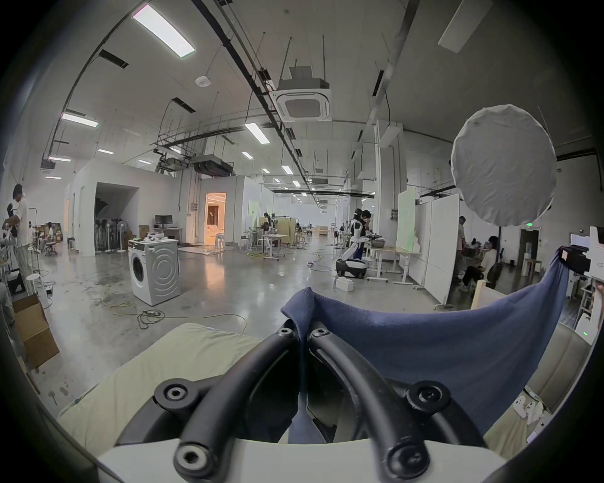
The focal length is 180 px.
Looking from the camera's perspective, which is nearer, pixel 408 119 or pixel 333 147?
pixel 408 119

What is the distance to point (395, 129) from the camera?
3199mm

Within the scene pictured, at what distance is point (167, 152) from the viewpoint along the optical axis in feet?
16.162

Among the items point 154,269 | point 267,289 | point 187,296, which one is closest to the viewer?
point 154,269

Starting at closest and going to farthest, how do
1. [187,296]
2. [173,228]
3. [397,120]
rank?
[187,296] < [397,120] < [173,228]

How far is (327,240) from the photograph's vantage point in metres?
7.102

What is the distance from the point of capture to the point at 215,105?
4383mm

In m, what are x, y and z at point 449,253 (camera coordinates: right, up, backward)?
(2.294, -0.176, -2.192)

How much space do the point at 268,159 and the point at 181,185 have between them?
3887 millimetres

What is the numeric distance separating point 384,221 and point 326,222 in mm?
2395

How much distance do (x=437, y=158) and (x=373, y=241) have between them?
5.548 m

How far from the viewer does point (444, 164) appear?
5513 millimetres

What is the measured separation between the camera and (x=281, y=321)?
1.968 m

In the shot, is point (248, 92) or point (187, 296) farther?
point (248, 92)

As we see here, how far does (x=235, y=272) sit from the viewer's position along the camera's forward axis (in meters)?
3.854

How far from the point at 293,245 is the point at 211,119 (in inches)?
234.39

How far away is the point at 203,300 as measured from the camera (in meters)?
2.258

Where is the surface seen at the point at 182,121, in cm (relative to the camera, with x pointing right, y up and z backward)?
(-467.9, 472.1, -492.7)

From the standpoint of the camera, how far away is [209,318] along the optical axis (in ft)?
6.015

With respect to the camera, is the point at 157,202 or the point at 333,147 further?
the point at 333,147

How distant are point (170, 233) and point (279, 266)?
4.953 meters

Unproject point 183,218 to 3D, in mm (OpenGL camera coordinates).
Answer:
(-4802, 988, -6227)

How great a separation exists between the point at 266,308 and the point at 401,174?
5.928 metres
